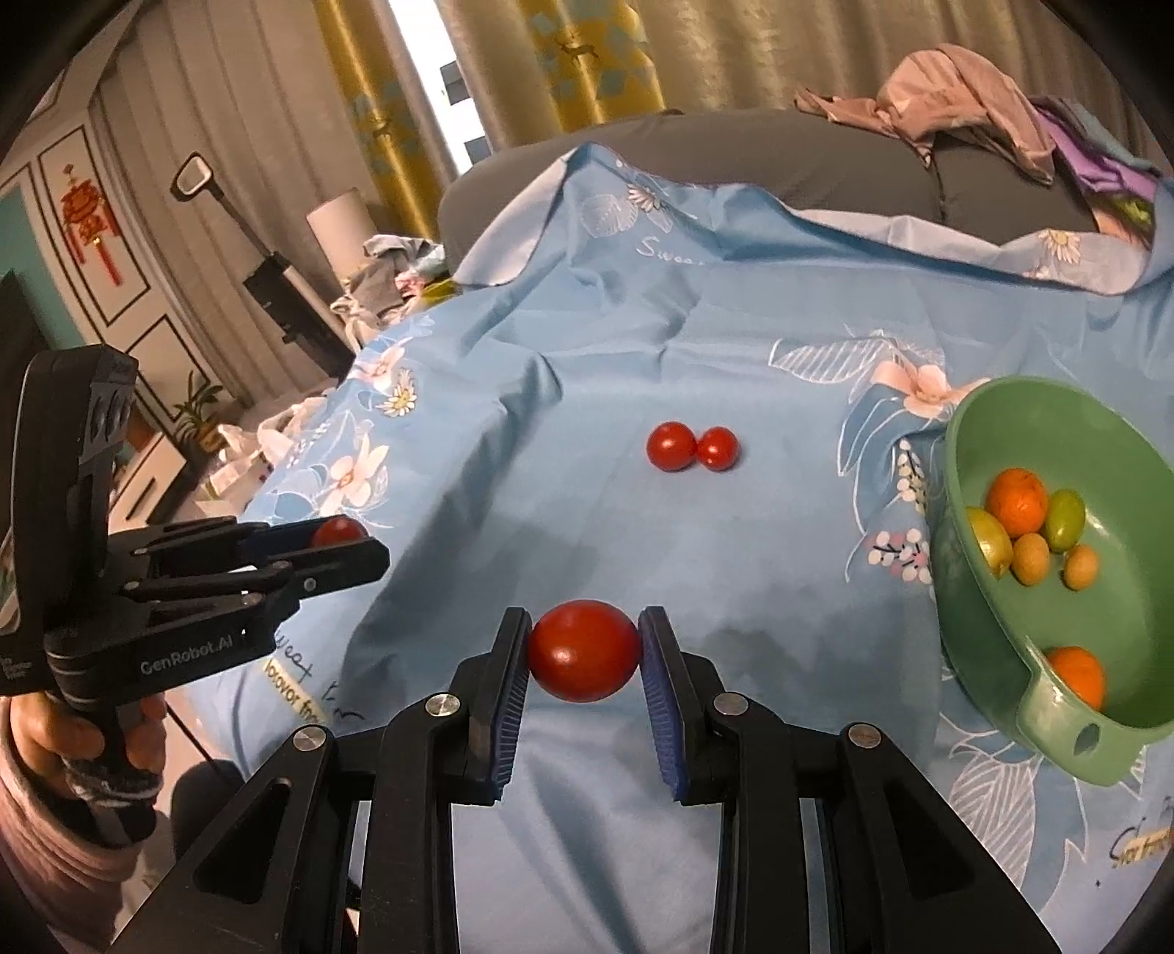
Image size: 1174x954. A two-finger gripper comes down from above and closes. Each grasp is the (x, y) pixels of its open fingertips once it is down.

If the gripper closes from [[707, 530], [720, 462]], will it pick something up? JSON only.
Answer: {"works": false, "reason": "finger_hits_object"}

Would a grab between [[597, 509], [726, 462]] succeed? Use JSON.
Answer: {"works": false, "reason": "finger_hits_object"}

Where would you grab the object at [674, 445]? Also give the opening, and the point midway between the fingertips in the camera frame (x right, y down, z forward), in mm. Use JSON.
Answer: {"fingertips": [[627, 475], [749, 435]], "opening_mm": 86, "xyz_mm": [68, -31, 284]}

